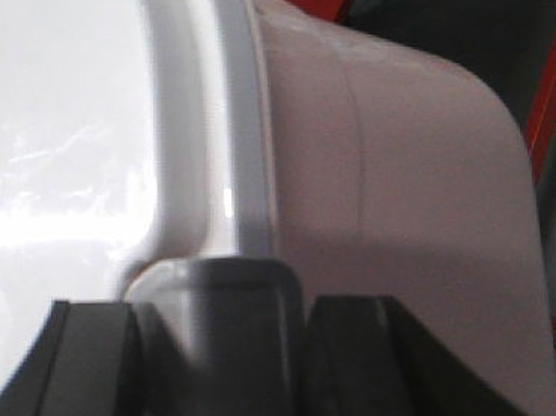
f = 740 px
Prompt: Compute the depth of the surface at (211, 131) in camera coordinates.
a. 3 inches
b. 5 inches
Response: b

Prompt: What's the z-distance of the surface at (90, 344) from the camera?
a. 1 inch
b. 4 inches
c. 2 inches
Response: b

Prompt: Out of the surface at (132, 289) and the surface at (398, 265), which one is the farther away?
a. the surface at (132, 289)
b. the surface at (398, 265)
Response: b

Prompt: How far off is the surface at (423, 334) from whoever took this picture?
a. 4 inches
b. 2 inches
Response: a

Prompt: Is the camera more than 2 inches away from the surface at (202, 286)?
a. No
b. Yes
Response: b

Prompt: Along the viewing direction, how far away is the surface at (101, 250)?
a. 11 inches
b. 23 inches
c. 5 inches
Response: c

